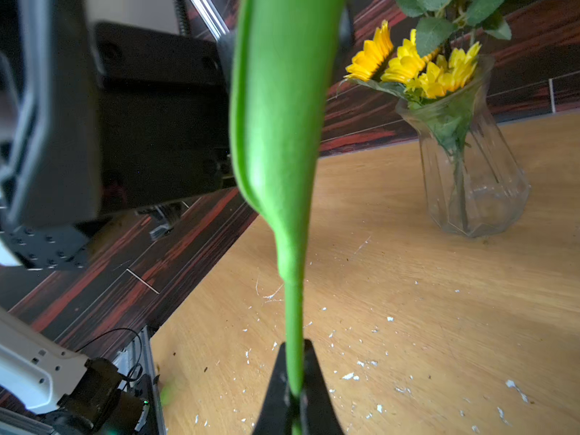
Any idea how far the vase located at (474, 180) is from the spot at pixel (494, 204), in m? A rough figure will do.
About 0.04 m apart.
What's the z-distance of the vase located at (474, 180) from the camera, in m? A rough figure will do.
It's about 0.28 m away.
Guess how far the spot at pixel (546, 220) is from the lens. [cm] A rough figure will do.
The spot at pixel (546, 220) sits about 28 cm away.
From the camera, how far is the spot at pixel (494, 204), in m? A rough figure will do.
I'd estimate 0.29 m.
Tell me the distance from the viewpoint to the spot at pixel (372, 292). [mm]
353 mm.
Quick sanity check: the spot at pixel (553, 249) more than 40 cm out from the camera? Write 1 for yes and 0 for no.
0
